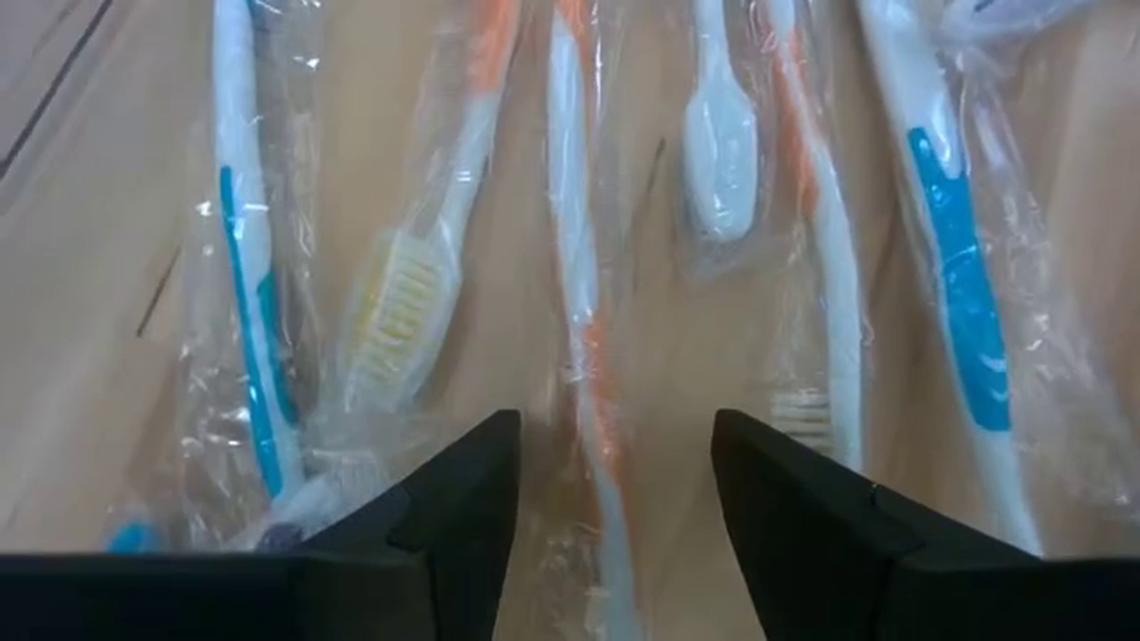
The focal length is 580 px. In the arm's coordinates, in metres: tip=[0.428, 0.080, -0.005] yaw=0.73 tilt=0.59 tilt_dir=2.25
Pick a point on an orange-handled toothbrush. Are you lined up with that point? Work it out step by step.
Orange-handled toothbrush: at (579, 321)
Going straight down, the gripper lands at: (625, 427)
Error right in the picture ≈ -0.008 m
Error up in the picture ≈ 0.021 m
Picture right, in the arm's axes = (cos(yaw), sin(yaw)) = (cos(0.73), sin(0.73)) = (0.745, 0.667)
Picture up, in the arm's axes = (-sin(yaw), cos(yaw)) = (-0.667, 0.745)
Move = error right × picture right + error up × picture up = -0.008 × (0.745, 0.667) + 0.021 × (-0.667, 0.745) = (-0.020, 0.010) m
New position = tip + move = (0.428, 0.080) + (-0.020, 0.010) = (0.408, 0.090) m
Distance to move = √((-0.020)² + 0.010²) = 0.022 m
Lined up (within 0.02 m)? 0.022 ≥ 0.02, so no
